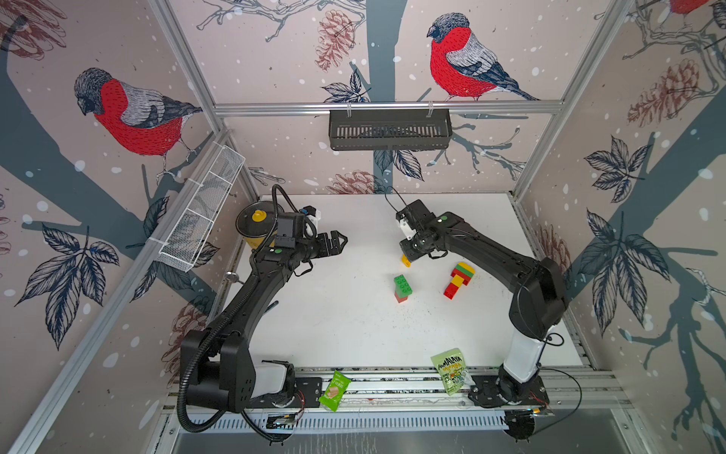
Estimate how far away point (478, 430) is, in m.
0.697
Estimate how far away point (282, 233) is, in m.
0.649
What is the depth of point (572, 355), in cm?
83.2
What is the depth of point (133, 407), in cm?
64.1
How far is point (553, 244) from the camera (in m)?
1.020
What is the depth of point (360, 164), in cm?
115.5
